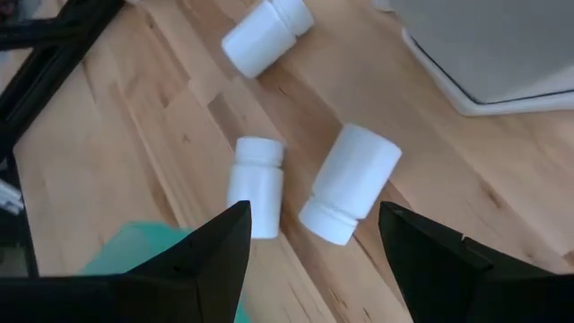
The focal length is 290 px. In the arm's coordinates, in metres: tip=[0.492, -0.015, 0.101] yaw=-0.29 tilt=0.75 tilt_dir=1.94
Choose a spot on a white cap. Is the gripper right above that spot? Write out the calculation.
White cap: pixel (257, 151)
Spot straight below the gripper: (383, 217)
Gap right in the image ≈ -0.074 m
Gap up in the image ≈ 0.046 m
Image right, in the arm's axes = (cos(yaw), sin(yaw)) = (cos(-0.29), sin(-0.29)) = (0.958, -0.286)
Image up, in the arm's axes = (-sin(yaw), cos(yaw)) = (0.286, 0.958)
Move = gap right × image right + gap up × image up = -0.074 × (0.958, -0.286) + 0.046 × (0.286, 0.958) = (-0.058, 0.065) m
New position = tip + move = (0.492, -0.015) + (-0.058, 0.065) = (0.434, 0.050) m
Length of the move = √((-0.058)² + 0.065²) = 0.087 m
Lined up (within 0.02 m)? 0.087 ≥ 0.02, so no
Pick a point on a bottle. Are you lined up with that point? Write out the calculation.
Bottle: pixel (256, 180)
Spot straight below the gripper: (383, 217)
Gap right in the image ≈ -0.075 m
Gap up in the image ≈ 0.025 m
Image right, in the arm's axes = (cos(yaw), sin(yaw)) = (cos(-0.29), sin(-0.29)) = (0.958, -0.286)
Image up, in the arm's axes = (-sin(yaw), cos(yaw)) = (0.286, 0.958)
Move = gap right × image right + gap up × image up = -0.075 × (0.958, -0.286) + 0.025 × (0.286, 0.958) = (-0.065, 0.045) m
New position = tip + move = (0.492, -0.015) + (-0.065, 0.045) = (0.427, 0.030) m
Length of the move = √((-0.065)² + 0.045²) = 0.079 m
Lined up (within 0.02 m)? 0.079 ≥ 0.02, so no
